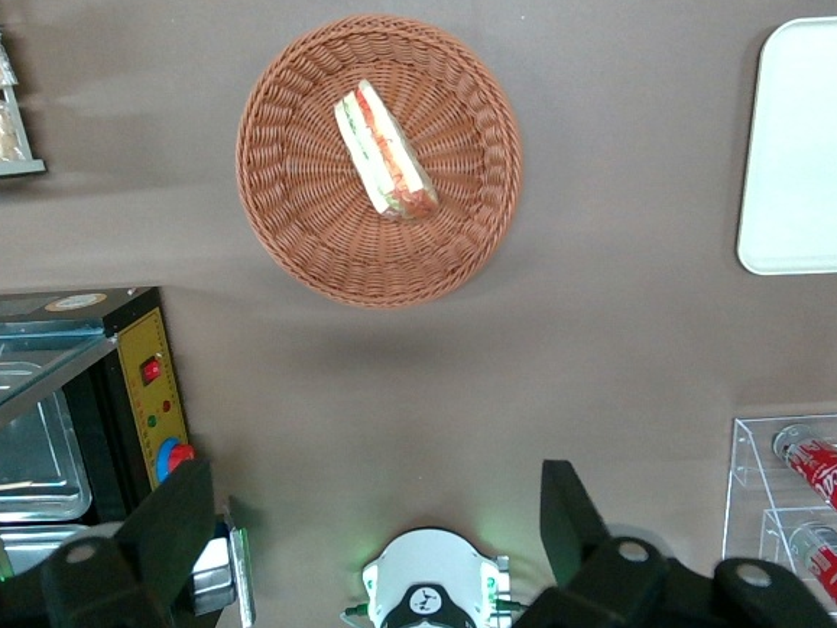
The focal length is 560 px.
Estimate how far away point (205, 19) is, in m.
0.587
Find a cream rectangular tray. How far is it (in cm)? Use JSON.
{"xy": [824, 152], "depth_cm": 59.6}
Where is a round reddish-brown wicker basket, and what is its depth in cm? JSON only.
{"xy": [291, 211], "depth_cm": 62.5}
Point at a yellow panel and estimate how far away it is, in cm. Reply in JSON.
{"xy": [149, 401], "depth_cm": 63.9}
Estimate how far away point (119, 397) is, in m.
0.590
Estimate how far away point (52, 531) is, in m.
0.625
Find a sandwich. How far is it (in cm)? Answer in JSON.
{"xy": [386, 152], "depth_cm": 52.1}
